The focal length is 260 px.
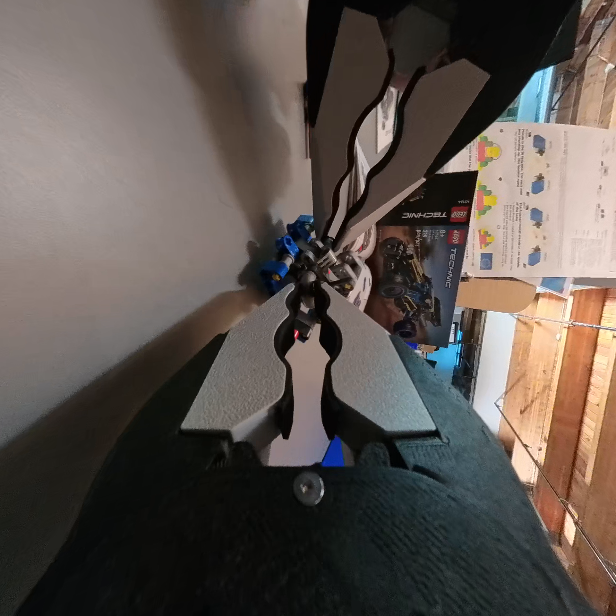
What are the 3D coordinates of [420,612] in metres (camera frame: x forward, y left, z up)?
(0.037, -0.016, -0.043)

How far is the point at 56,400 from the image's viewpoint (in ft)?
0.249

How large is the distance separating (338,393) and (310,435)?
9.74 inches

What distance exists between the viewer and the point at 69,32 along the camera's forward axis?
0.225 ft

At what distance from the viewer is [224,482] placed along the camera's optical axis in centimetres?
5.0

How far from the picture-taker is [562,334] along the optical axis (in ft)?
14.724

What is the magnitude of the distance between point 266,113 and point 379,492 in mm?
181

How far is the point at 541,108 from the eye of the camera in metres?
4.955

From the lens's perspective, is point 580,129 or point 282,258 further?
point 580,129

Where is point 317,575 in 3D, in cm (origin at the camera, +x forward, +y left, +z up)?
(4.0, -0.1, -4.1)

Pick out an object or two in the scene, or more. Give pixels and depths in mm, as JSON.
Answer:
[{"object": "assembly", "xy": [320, 263], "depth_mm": 152}, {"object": "printed instruction sheet", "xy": [533, 200], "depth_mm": 483}]

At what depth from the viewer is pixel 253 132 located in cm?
14.0

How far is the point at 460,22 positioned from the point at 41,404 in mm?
188

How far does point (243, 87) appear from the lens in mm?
129

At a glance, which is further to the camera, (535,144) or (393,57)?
(535,144)

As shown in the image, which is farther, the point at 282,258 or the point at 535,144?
the point at 535,144

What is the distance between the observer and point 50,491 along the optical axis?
77mm

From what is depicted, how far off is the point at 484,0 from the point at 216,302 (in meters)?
0.156
